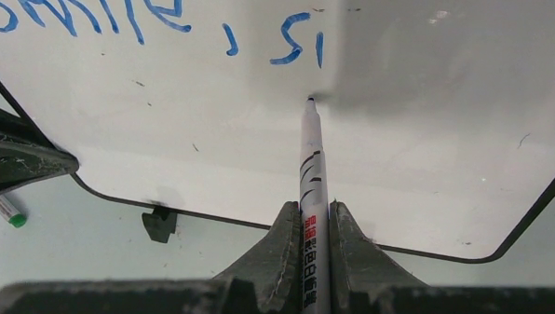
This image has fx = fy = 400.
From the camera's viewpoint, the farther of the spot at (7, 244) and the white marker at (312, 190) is the spot at (7, 244).
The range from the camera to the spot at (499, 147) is 171 millimetres.
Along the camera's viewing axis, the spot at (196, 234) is 323 millimetres out.
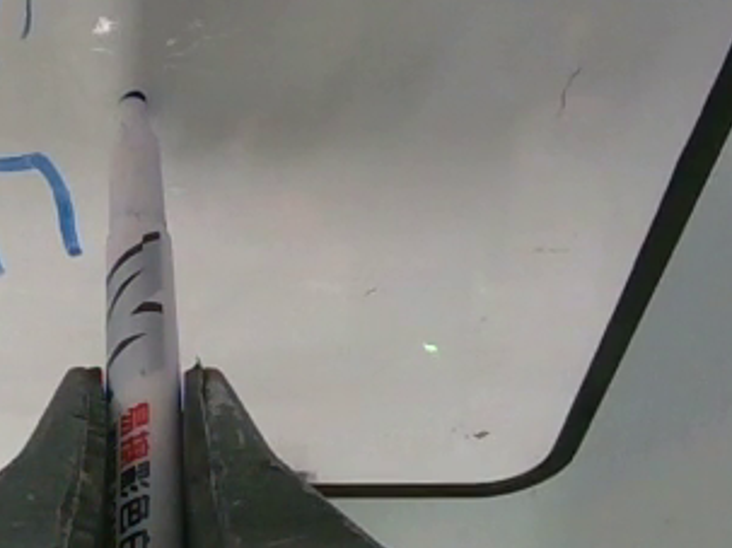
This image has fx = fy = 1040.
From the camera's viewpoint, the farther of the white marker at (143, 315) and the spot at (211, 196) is the spot at (211, 196).
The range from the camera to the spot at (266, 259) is 205 millimetres.
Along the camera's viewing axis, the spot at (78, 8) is 158 millimetres out.
